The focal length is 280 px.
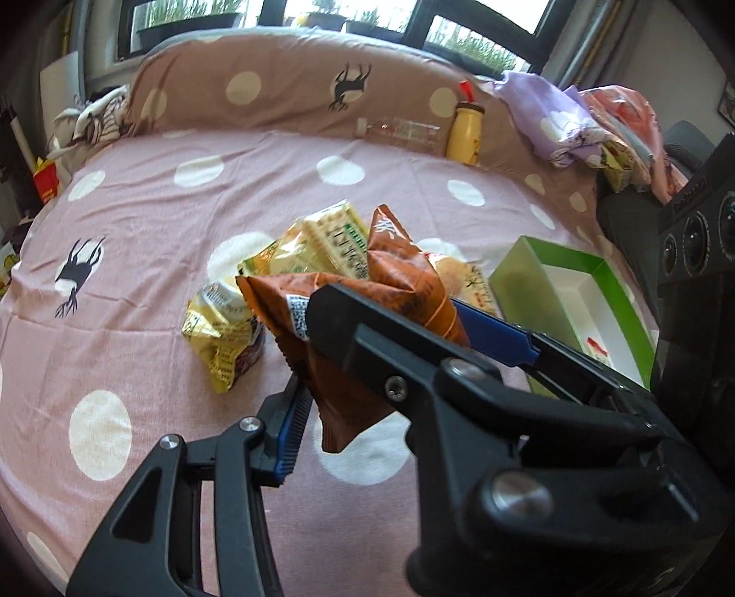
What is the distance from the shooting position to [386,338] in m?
0.067

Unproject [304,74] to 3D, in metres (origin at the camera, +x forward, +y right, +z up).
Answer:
(0.390, -0.118, 0.419)

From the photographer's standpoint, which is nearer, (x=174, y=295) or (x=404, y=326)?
(x=404, y=326)

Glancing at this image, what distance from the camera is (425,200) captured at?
0.366 metres

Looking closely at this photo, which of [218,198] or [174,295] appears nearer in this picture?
[174,295]

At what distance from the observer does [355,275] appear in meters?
0.210

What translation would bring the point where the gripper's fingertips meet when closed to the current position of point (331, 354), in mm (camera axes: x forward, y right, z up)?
(-55, -10, 20)

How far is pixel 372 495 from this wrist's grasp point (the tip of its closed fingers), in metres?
0.093

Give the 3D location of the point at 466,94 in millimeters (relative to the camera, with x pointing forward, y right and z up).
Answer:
(445, 203, 427)

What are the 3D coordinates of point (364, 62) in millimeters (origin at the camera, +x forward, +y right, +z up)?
(396, -7, 453)

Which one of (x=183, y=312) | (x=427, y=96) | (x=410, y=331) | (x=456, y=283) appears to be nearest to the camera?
(x=410, y=331)

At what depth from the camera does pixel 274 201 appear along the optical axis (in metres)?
0.289

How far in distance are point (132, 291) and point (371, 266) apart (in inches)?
8.74

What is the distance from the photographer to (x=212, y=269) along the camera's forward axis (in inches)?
8.70

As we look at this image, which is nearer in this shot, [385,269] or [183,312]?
[385,269]

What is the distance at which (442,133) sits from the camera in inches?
19.46

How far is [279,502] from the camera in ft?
0.440

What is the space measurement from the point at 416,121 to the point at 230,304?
51.4 centimetres

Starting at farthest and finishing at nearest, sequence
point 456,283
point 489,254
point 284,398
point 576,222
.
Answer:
point 576,222 > point 489,254 > point 456,283 > point 284,398

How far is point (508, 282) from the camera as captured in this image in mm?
269

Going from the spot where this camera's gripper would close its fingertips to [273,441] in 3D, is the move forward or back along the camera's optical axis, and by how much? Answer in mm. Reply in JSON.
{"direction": "back", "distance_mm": 60}

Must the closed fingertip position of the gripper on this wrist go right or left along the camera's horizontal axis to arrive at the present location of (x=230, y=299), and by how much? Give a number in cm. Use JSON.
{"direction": "left", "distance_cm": 8.3}

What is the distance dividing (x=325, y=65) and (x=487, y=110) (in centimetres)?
35.5

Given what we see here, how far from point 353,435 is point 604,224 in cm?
93.9

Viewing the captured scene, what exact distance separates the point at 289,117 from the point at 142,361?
0.482 meters

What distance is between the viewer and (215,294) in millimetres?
157

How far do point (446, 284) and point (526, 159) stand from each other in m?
0.553
